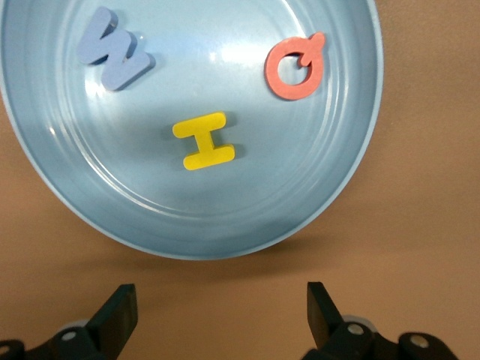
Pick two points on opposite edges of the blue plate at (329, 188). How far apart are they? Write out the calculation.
Actual size ≈ 19.3 cm
Edges: (13, 130), (373, 130)
Size in pixels = 373 - 13 = 360 px
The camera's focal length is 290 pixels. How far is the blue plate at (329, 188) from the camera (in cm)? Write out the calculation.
Distance from the camera = focal length * actual size / size in pixels = 290 * 19.3 / 360 = 15.5 cm
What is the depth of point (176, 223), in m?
0.187
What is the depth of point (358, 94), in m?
0.156
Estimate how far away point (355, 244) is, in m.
0.204
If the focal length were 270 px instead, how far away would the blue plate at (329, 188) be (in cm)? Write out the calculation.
Distance from the camera = focal length * actual size / size in pixels = 270 * 19.3 / 360 = 14.5 cm
